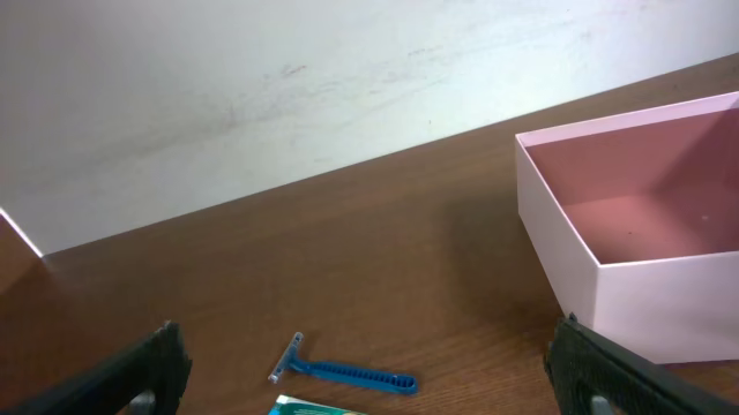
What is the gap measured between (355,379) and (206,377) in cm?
14.2

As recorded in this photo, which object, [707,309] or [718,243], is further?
[718,243]

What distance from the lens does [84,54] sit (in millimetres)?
518

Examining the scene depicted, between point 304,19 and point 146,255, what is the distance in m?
0.415

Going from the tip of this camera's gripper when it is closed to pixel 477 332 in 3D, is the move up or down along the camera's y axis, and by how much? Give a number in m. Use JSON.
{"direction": "down", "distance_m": 0.064}

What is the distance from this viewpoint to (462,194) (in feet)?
1.545

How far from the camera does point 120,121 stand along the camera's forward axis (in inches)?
22.19

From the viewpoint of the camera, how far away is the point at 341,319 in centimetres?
34.2

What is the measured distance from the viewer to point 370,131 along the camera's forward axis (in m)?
0.613

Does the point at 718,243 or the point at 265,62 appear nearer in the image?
the point at 718,243

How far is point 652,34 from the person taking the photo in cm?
58.6

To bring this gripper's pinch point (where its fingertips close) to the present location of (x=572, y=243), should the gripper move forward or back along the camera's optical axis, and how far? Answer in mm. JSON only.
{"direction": "forward", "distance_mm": 143}

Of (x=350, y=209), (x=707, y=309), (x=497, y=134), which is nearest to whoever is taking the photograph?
(x=707, y=309)

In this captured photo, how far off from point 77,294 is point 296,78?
1.407ft

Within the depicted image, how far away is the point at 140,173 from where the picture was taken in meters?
0.605

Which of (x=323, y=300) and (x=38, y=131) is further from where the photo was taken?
(x=38, y=131)

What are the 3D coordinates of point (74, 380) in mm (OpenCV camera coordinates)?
(-52, 30, 65)

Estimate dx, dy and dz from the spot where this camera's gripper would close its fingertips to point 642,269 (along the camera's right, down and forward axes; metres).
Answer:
(0.154, 0.000, 0.114)

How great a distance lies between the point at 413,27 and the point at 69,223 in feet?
2.136

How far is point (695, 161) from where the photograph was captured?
34.8cm

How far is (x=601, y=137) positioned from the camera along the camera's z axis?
34.8 centimetres

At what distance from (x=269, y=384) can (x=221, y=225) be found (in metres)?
0.328

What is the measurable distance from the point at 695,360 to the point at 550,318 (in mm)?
88

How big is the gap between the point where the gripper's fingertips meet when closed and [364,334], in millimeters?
238

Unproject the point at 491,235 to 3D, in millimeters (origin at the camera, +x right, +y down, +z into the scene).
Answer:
(124, 28, 387)

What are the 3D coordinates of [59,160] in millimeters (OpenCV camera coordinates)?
(-489, -76, 582)

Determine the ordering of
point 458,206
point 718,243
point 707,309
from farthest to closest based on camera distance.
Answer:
point 458,206, point 718,243, point 707,309
